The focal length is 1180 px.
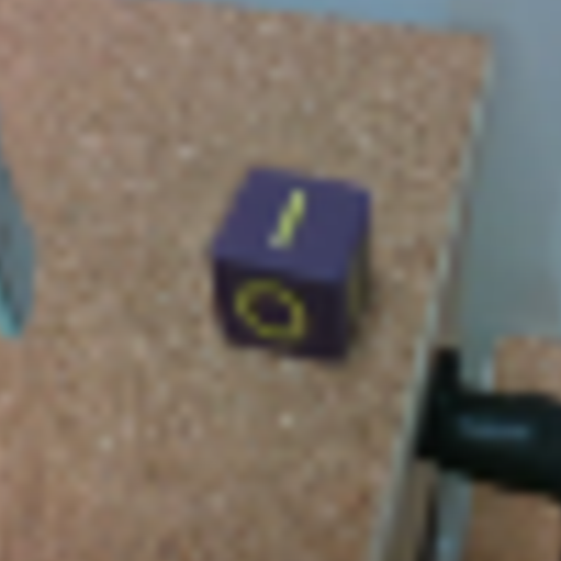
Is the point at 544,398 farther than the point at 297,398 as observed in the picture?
Yes

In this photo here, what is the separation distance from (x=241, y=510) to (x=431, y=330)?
78mm

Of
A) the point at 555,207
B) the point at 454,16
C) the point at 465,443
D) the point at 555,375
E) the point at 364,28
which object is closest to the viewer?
the point at 465,443

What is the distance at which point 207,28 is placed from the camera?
40.8 centimetres

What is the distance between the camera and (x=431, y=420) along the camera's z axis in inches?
14.65

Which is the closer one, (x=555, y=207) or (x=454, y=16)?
(x=454, y=16)

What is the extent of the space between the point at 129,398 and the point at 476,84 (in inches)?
6.32

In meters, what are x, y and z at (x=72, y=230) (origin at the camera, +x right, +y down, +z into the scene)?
(-0.061, -0.015, 0.348)

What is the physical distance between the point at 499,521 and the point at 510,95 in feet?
0.627

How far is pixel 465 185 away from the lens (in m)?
0.359

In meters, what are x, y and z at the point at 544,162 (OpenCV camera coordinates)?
(0.114, -0.051, 0.506)

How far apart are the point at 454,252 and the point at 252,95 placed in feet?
0.275

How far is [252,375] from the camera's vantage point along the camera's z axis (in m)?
0.310

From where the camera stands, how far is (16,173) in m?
0.366

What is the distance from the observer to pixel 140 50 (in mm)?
403

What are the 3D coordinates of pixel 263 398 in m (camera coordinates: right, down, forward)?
(-0.004, 0.030, 0.305)

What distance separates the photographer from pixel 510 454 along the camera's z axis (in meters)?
0.367

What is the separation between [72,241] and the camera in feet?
1.132

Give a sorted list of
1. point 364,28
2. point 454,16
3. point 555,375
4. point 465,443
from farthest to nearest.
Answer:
1. point 555,375
2. point 454,16
3. point 364,28
4. point 465,443

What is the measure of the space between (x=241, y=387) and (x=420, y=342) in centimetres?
5.0

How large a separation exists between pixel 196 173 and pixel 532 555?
0.259 m

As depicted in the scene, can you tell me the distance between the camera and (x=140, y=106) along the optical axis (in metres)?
0.383

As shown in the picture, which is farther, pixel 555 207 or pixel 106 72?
pixel 555 207
